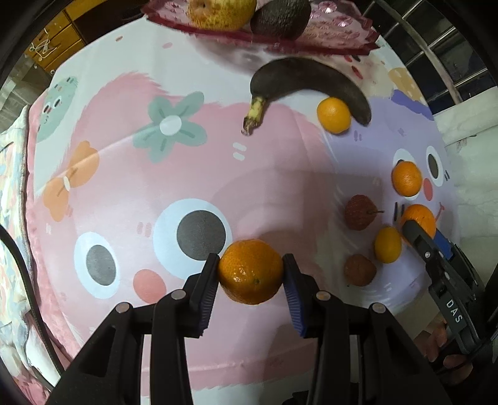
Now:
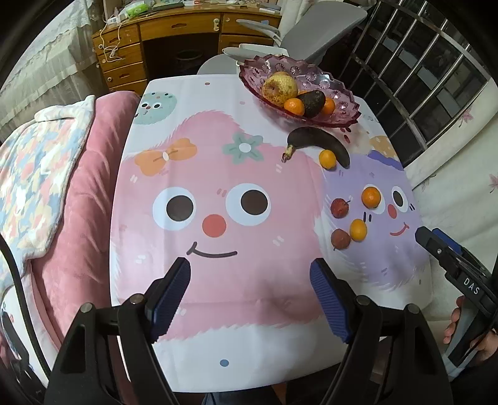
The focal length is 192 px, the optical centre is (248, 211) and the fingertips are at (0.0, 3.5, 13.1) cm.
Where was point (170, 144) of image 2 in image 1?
[69, 160]
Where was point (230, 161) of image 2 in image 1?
[148, 161]
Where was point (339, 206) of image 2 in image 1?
[361, 210]
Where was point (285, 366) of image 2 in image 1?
out of view
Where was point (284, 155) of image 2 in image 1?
[248, 122]
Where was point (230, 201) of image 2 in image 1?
[161, 243]
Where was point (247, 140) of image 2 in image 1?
[174, 109]
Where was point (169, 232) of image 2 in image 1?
[101, 301]
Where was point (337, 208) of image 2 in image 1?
[358, 215]
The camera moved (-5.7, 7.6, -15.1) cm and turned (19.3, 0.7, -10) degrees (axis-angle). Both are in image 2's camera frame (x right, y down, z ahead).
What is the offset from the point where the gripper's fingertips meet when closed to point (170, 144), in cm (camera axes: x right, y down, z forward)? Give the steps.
In image 1: (69, 160)
Lens distortion: too large to triangulate
Estimated depth ≈ 30.4 cm
Right of the camera ≈ -13.8 cm
Down from the camera ≈ -11.9 cm
From the fingertips = (right, down, depth) - fingertips = (-13.8, -11.9, 30.4) - (0.0, 3.5, 13.1) = (-13.8, -15.4, 17.3) cm
Between the fingers? no
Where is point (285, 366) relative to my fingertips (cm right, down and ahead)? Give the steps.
In image 1: out of view, so can't triangulate
Estimated depth ≈ 20.8 cm
Right of the camera ≈ 5.5 cm
Down from the camera ≈ 22.5 cm
From the fingertips = (right, down, depth) - fingertips = (5.5, 22.5, 20.8) - (0.0, 3.5, 13.1) = (5.5, 19.0, 7.7) cm
Between the fingers? no
